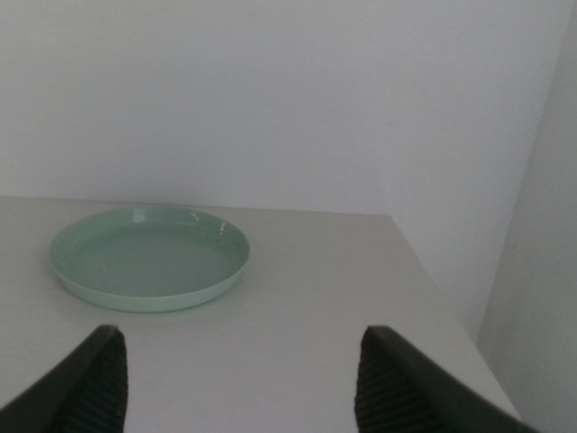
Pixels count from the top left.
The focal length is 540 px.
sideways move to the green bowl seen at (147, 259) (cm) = left by 7
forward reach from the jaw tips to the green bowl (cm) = 38
